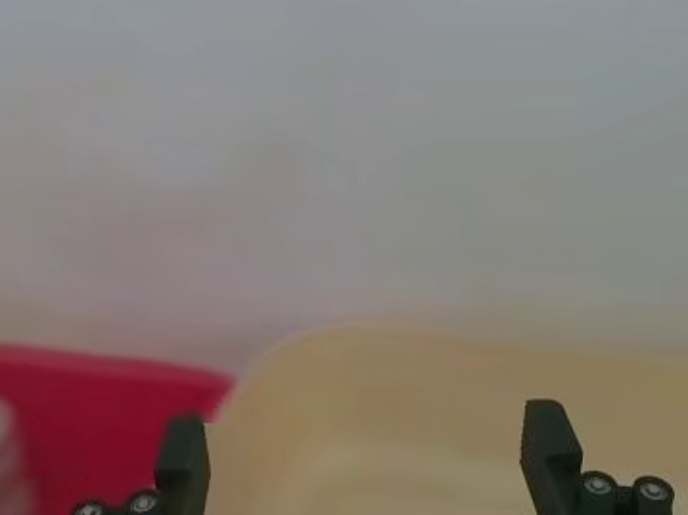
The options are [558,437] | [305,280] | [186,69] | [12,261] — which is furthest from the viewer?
[12,261]

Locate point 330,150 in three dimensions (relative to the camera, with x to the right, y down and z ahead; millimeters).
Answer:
(-7, -52, 367)

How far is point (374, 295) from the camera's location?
0.403 metres

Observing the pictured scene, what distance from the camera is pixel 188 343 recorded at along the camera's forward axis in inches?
17.75

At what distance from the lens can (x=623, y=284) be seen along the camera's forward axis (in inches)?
14.41

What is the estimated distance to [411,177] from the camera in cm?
36.5

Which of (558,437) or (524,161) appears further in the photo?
(524,161)

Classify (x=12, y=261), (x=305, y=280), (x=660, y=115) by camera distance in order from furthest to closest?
(x=12, y=261) → (x=305, y=280) → (x=660, y=115)

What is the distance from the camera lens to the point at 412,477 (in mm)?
396

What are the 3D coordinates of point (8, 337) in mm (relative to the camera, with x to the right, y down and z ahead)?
(-214, 52, 477)

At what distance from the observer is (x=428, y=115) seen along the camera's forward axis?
0.347m

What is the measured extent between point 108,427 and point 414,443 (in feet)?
0.522

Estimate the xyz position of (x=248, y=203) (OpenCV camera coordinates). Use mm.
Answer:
(-50, -28, 393)

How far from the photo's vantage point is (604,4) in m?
0.303

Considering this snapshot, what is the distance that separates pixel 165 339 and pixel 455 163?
20.9 cm

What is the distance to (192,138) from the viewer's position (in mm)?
380

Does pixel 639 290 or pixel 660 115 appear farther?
pixel 639 290

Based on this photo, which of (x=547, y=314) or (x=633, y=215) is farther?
(x=547, y=314)

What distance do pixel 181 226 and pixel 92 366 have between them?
0.089m

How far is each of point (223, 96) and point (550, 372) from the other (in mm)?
209

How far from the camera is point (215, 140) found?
37.8 centimetres

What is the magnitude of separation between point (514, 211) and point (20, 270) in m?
0.292

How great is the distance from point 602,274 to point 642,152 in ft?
0.215
